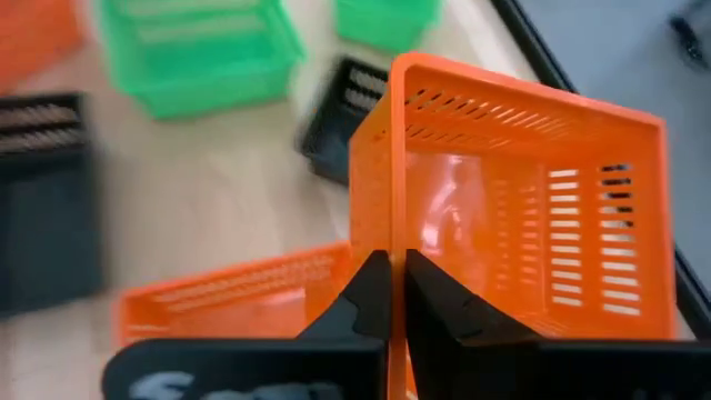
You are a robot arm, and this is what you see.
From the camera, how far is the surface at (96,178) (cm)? Close to 28 centimetres.
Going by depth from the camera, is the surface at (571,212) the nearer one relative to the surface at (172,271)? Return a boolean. True
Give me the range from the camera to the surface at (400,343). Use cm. Depth: 9 centimetres.
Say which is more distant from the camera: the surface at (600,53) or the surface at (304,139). The surface at (600,53) is further.
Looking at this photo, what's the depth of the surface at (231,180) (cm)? 31 centimetres from the camera.
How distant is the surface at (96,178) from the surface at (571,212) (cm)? approx 33 centimetres
